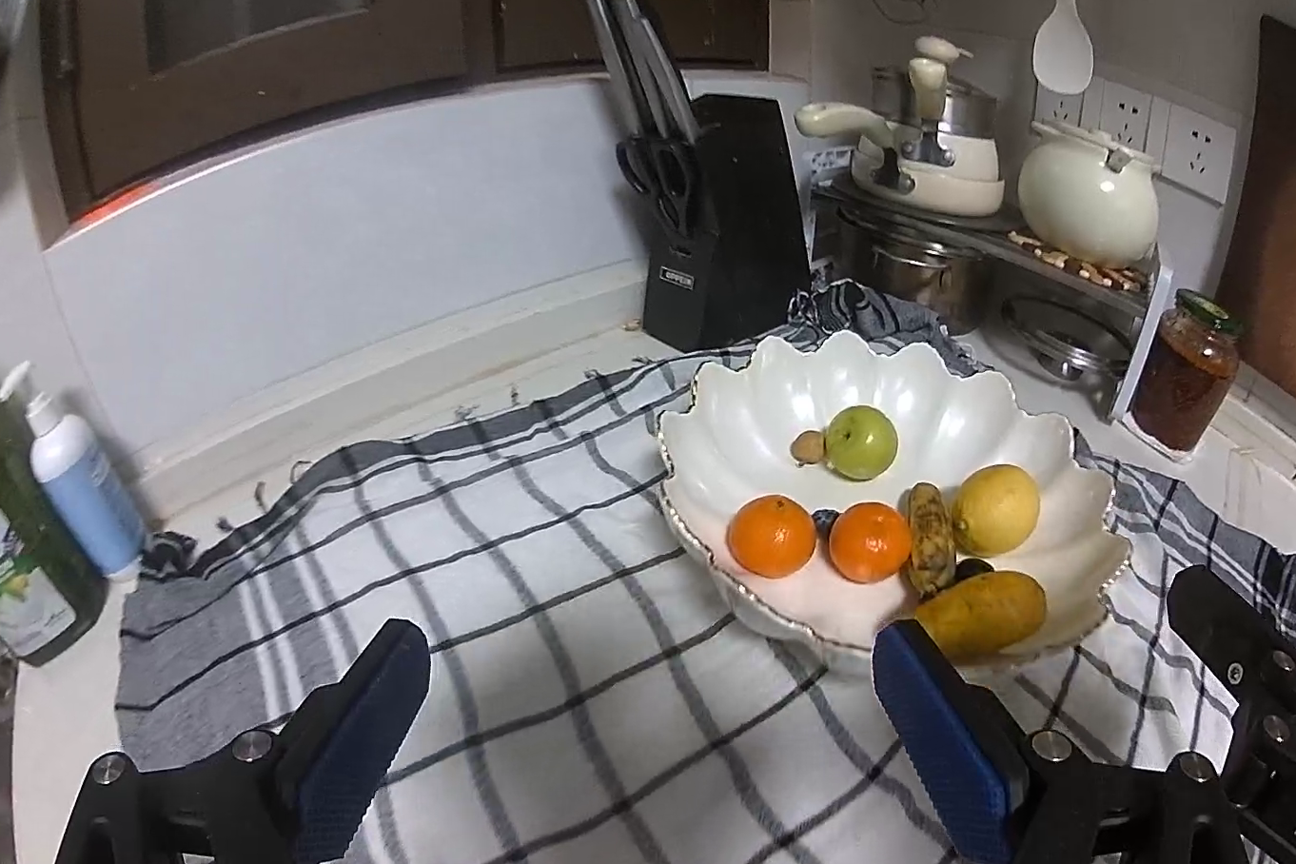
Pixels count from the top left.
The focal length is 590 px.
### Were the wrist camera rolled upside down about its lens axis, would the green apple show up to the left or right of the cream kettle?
right

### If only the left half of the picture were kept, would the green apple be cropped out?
yes

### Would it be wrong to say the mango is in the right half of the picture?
no

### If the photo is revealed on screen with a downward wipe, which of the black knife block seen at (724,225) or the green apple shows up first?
the black knife block

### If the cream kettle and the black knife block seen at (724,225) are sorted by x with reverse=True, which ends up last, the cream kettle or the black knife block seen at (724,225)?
the black knife block

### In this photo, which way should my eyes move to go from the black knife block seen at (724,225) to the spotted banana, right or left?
right

